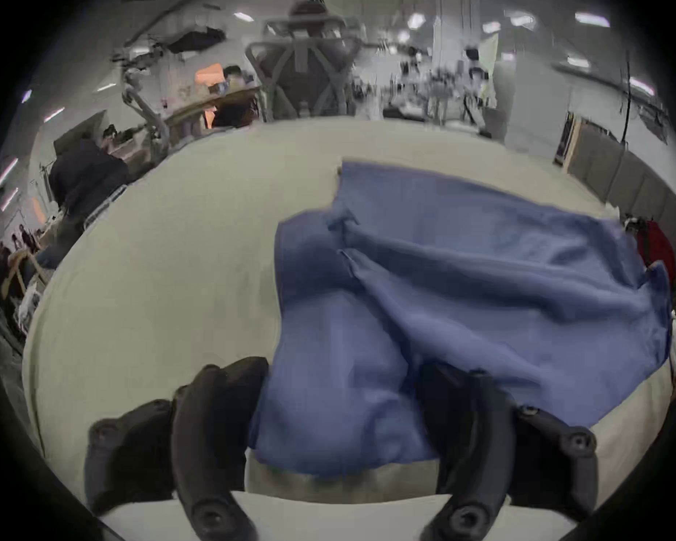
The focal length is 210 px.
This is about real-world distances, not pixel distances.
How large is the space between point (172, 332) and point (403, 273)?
0.17 m

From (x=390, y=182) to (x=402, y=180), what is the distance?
1.5 centimetres

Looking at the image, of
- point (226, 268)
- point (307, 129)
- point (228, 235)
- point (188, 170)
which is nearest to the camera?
point (226, 268)

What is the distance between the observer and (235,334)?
10.4 cm

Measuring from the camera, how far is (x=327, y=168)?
0.26 metres

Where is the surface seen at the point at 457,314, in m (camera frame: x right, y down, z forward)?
(0.093, 0.034, 0.141)

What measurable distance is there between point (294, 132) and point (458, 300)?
0.55 metres

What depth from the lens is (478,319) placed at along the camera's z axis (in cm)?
13.8

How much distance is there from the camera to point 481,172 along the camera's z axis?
0.911 feet

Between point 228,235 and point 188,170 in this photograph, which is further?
point 188,170

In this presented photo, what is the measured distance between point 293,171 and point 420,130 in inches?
19.76

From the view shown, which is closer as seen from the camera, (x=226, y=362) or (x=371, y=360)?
(x=226, y=362)

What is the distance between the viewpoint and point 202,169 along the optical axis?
1.095 feet

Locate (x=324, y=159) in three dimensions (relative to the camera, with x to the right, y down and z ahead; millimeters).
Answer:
(-21, -170, 288)

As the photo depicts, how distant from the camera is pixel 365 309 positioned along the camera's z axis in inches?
5.74

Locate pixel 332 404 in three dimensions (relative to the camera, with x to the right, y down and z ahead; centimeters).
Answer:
(-0.3, 7.2, 9.6)

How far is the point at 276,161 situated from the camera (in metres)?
0.30

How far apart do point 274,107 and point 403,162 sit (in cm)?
100.3

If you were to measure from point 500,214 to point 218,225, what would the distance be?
0.31 metres

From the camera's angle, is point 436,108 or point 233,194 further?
point 436,108

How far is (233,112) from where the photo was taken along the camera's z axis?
1631 mm

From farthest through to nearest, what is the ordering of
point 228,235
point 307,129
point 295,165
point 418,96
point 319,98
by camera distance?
point 418,96 > point 319,98 > point 307,129 > point 295,165 > point 228,235

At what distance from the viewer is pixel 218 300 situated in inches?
4.71
